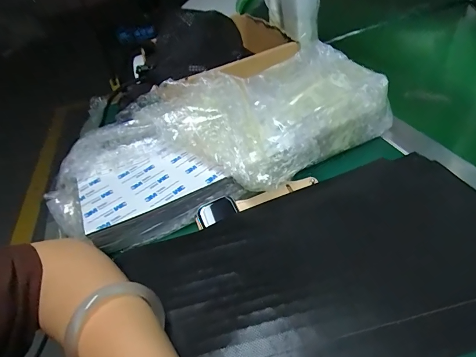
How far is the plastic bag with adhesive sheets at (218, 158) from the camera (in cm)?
35.9
